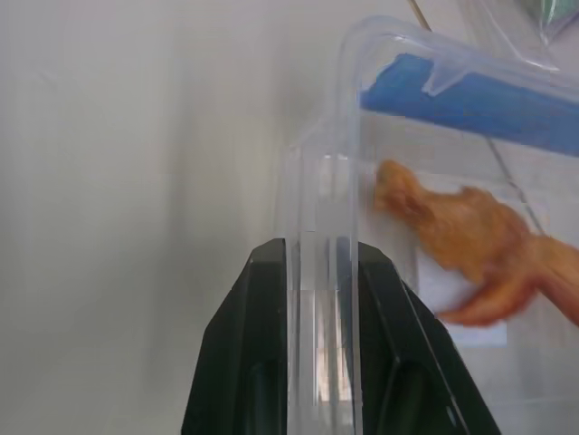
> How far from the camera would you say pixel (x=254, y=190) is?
I'd say 0.138 m.
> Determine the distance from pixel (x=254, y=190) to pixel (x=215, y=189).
They're about 0.015 m apart.
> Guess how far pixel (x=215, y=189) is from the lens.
Pixel (x=215, y=189) sits about 0.132 m away.
